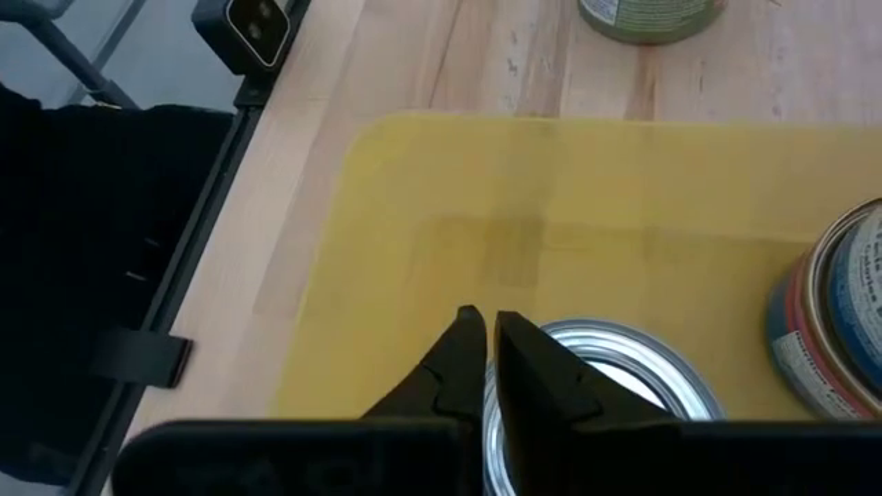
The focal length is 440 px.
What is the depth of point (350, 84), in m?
0.276
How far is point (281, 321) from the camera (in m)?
0.223
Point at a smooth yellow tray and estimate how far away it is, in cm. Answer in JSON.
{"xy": [638, 225], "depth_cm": 20.2}
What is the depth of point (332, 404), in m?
0.201
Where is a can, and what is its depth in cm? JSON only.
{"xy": [638, 21], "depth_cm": 23.3}
